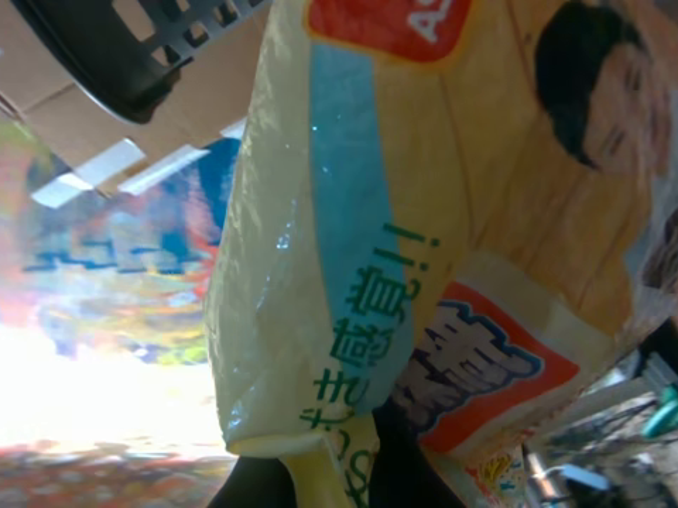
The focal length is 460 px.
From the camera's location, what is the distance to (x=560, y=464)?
1.280m

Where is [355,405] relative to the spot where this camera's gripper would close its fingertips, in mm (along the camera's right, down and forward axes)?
(8, -10, -20)

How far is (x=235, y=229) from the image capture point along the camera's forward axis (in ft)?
0.268

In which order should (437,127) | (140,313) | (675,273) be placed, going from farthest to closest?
(140,313) > (675,273) > (437,127)

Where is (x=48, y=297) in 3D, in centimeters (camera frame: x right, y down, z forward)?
(-67.0, 9.9, 101.9)

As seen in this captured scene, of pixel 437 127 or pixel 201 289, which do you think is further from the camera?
pixel 201 289

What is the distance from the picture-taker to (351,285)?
6.9 centimetres

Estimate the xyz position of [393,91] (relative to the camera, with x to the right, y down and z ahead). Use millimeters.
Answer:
(8, -23, 64)

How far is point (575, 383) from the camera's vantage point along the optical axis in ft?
0.310

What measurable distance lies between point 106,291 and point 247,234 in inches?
44.43

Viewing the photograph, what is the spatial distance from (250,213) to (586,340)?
0.067 meters

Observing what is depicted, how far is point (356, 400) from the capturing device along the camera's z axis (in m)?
0.075

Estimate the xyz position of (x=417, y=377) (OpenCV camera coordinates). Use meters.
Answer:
(0.016, 0.025, 0.093)

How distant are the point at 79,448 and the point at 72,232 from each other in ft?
3.484

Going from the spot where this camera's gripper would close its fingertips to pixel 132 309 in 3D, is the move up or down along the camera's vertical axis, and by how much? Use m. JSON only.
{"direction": "down", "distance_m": 0.107}

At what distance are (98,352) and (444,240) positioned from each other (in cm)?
136.1

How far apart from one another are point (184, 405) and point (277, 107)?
5.501 feet

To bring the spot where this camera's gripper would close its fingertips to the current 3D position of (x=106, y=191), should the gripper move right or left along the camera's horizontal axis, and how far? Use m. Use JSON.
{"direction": "left", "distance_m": 0.445}

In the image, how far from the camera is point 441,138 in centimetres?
6.5

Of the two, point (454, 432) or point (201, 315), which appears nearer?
point (454, 432)

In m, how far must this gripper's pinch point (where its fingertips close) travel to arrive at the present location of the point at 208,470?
2.258

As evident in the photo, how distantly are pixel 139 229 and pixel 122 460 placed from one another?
4.088 feet

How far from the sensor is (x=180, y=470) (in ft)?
6.471

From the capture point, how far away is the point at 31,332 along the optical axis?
3.566 ft

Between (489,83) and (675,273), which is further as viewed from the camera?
(675,273)

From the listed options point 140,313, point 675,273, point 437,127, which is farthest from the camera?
point 140,313

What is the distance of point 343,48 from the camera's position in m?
0.065
